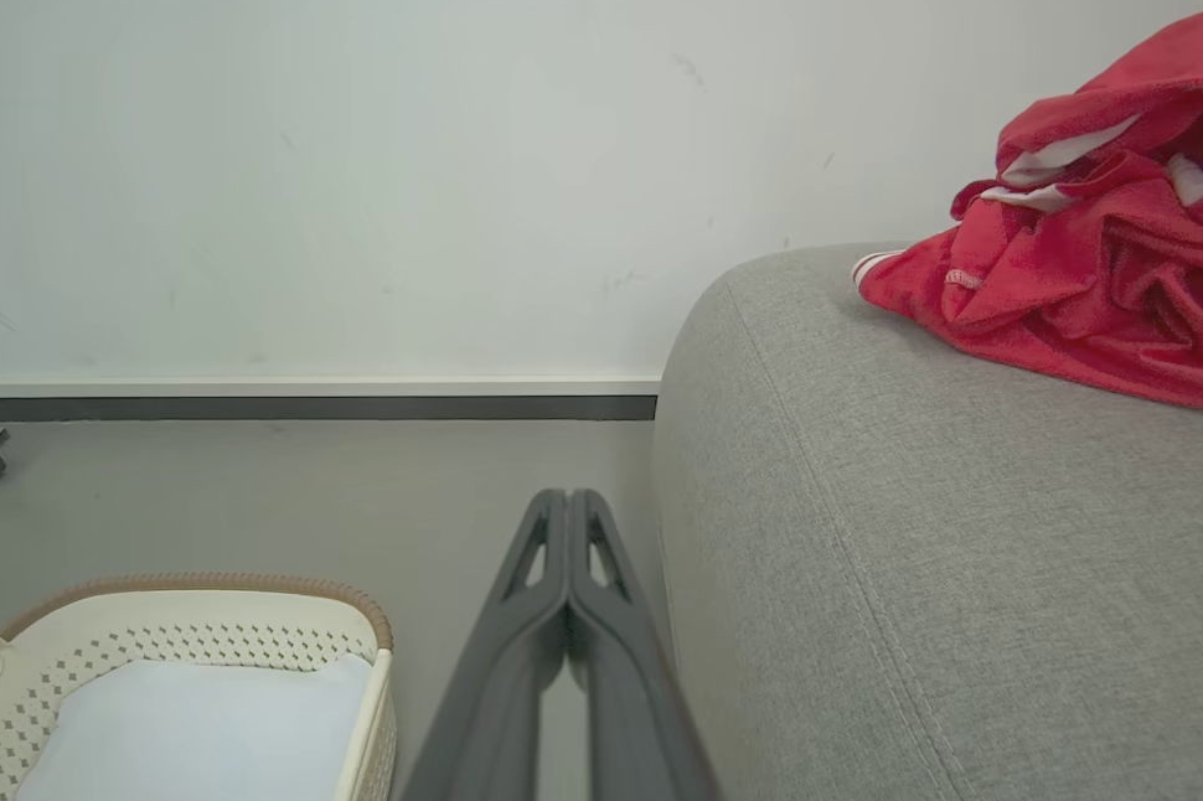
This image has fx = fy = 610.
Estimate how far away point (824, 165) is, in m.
0.648
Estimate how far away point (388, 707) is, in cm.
40.5
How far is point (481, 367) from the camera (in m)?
0.819
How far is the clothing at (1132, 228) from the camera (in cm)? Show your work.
Physical size ~ 15.0 cm
Opposite edges: (1104, 389), (1169, 25)
Apparent size = sqrt((1169 - 1104)**2 + (389 - 25)**2) = 370 px
Depth = focal length * physical size / apparent size = 610 * 15.0 / 370 = 24.7 cm
